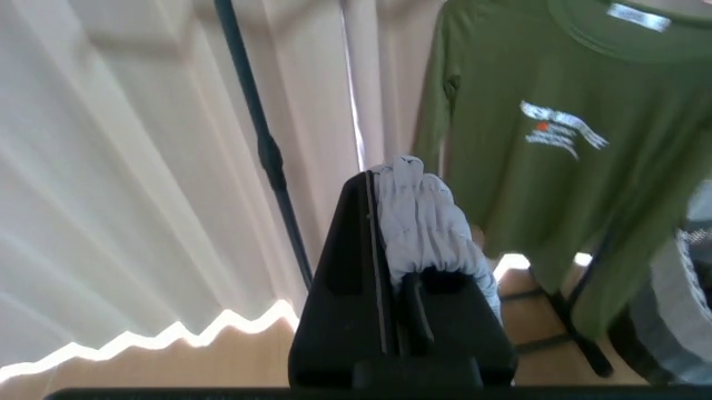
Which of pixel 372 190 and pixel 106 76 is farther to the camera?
pixel 106 76

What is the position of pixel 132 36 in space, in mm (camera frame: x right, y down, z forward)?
(-350, -267, 587)

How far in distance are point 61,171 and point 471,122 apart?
832 mm

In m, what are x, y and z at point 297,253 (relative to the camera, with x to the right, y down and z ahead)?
(-0.105, 0.105, 0.731)

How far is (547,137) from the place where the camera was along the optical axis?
626mm

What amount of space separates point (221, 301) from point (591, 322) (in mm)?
1071

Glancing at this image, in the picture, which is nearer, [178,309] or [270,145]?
[270,145]

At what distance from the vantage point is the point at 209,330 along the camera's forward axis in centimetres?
130.8

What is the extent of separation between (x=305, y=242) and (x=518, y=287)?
0.747m

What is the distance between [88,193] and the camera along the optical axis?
80.7 centimetres

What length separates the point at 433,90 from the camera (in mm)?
708

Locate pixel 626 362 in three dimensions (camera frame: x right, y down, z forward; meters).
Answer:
(0.770, 0.450, 1.006)

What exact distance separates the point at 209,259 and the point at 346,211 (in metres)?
1.003

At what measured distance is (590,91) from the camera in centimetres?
53.9

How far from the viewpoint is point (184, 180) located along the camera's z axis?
2.610ft

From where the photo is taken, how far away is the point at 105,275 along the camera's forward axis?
39.63 inches

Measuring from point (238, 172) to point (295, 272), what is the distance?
38.4 centimetres

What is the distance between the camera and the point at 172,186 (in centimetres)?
79.5

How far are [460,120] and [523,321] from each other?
0.778m

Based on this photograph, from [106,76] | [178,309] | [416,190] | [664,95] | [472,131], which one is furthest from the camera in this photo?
[178,309]

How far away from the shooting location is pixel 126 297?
1100mm

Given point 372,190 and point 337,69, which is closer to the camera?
point 372,190

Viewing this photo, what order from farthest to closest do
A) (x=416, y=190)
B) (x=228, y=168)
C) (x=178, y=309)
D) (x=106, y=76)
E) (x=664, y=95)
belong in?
(x=178, y=309) → (x=228, y=168) → (x=106, y=76) → (x=664, y=95) → (x=416, y=190)
